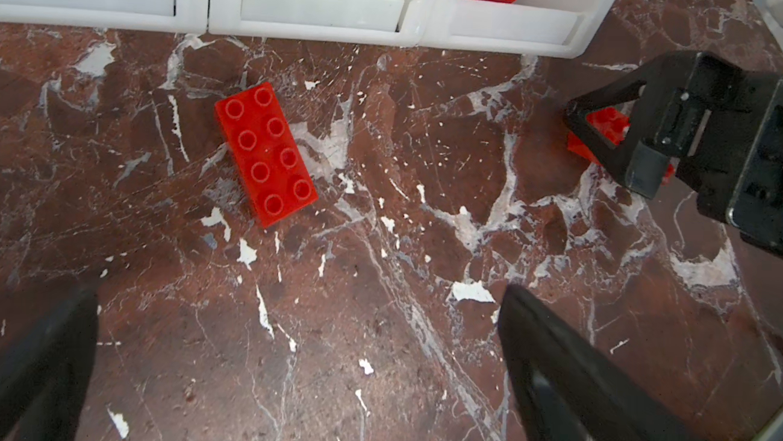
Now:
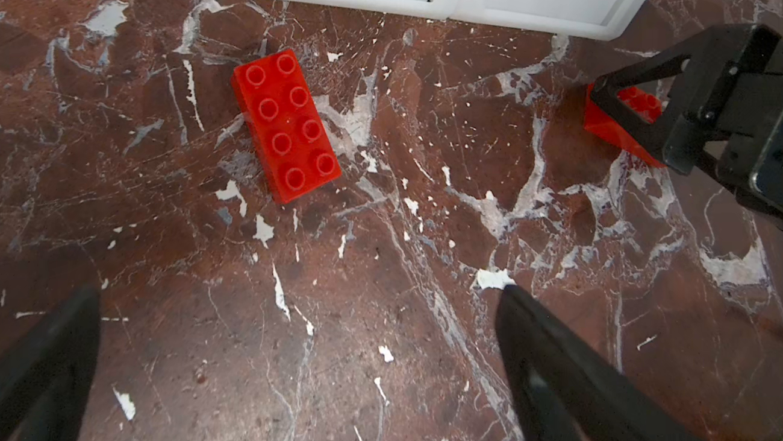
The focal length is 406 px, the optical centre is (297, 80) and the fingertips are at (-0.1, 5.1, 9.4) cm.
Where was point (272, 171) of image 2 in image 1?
[252, 198]
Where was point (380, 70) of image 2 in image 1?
[355, 95]
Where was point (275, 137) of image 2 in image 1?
[254, 166]
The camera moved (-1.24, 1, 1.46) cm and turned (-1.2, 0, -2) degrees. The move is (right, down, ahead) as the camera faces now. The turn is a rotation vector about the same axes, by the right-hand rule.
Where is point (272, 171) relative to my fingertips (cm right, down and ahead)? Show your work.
Match in image 1: (252, 198)
Lens distortion: small
Without the rotation = (252, 198) rotated by (1.2, 0, 2) degrees = (248, 187)
Shift in x = 248 - 272 = -24 px
Pixels from centre = 248 - 297 = -49 px
Depth = (focal length × move right - pixels from centre × move ahead) / shift = (406 × (-1.24) - (-49) × 1.46) / (-24) = (-503.44 - (-71.54)) / (-24) = -431.9 / (-24) = 18.0 cm
Right of the camera ≈ -1.1 cm
Down from the camera ≈ 3.8 cm
From the fingertips = (right, down, depth) - fingertips = (-1.1, 3.8, 18.0) - (-0.1, 5.1, 9.4) = (-1.0, -1.3, 8.6) cm
Would the fingertips close on that exact spot? no
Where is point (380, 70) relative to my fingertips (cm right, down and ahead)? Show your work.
Match in image 1: (355, 95)
Lens distortion: small
Without the rotation = (355, 95) rotated by (1.2, 0, 2) degrees = (355, 89)
Shift in x = 355 - 380 = -25 px
Pixels from centre = 355 - 297 = 58 px
Depth = (focal length × move right - pixels from centre × move ahead) / shift = (406 × (-1.24) - 58 × 1.46) / (-25) = (-503.44 - 84.68) / (-25) = -588.12 / (-25) = 23.5 cm
Right of the camera = (x - centre x) × depth / focal length = (380 - 297) × 23.5 / 406 = 4.8 cm
Down from the camera = (y - centre y) × depth / focal length = (70 - 80) × 23.5 / 406 = -0.6 cm
From the fingertips = (right, down, depth) - fingertips = (4.8, -0.6, 23.5) - (-0.1, 5.1, 9.4) = (4.9, -5.7, 14.1) cm
Would the fingertips close on that exact spot? no
